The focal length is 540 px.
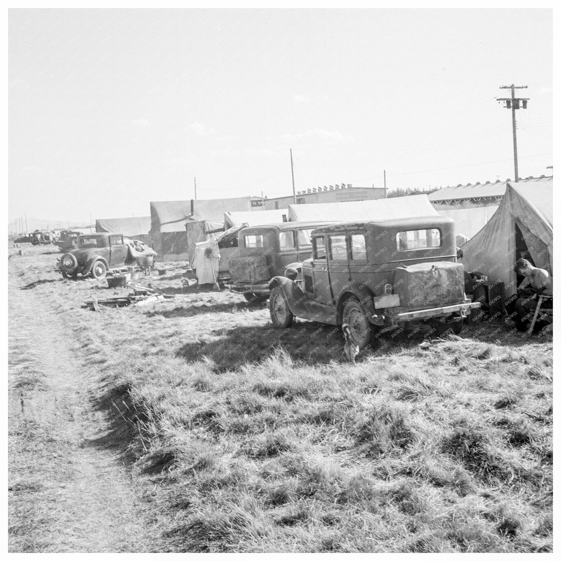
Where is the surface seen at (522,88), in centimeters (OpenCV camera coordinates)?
(1244, -986, 2766)

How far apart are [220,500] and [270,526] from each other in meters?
0.48

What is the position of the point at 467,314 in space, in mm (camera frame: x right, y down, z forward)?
(2734, 491, 7875)

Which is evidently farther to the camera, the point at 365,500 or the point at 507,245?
the point at 507,245

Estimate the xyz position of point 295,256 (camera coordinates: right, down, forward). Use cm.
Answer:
(34, -55, 1242)

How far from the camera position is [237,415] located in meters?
5.37

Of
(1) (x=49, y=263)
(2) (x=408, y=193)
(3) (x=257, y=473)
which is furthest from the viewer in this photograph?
(2) (x=408, y=193)

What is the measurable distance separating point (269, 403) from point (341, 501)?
1.86 m

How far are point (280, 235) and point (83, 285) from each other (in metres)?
9.10

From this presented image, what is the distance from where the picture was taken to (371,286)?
783 centimetres

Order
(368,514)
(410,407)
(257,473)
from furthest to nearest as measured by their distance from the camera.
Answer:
(410,407) → (257,473) → (368,514)

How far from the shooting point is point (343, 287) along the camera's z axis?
8367 mm

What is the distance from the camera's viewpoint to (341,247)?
28.0 feet

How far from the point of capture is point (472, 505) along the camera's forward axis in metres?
3.55

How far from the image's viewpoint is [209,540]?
11.4ft

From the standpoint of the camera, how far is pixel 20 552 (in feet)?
11.4

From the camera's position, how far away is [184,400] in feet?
19.3

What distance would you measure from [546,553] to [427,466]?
1000 millimetres

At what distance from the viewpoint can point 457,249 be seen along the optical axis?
29.3 feet

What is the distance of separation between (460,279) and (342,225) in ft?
6.42

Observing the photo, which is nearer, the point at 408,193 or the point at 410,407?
the point at 410,407

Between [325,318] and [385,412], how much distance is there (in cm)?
378

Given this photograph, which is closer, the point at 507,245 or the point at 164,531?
the point at 164,531
